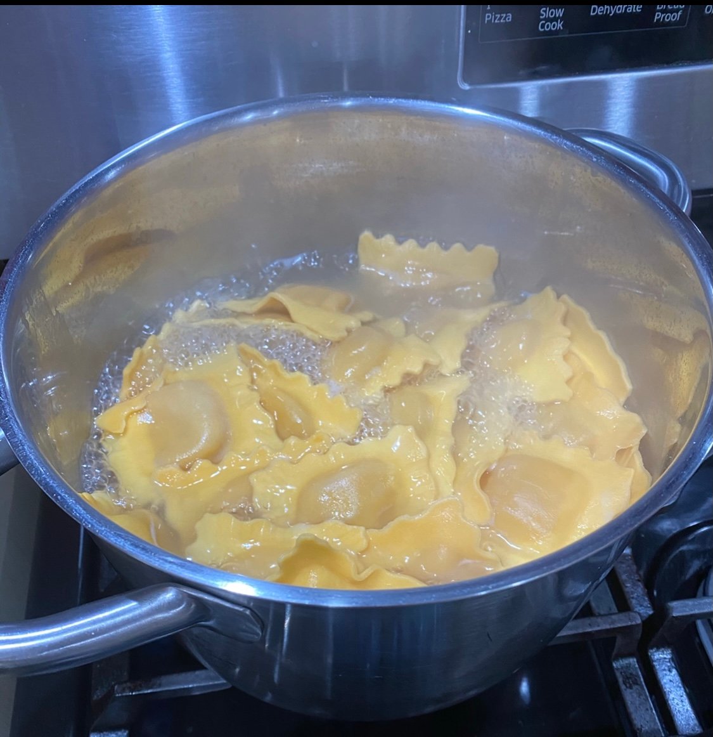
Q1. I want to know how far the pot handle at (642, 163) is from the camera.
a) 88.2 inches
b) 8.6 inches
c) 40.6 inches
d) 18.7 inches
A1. d

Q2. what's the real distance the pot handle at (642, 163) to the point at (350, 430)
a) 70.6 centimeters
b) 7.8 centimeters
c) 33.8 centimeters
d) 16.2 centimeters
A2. d

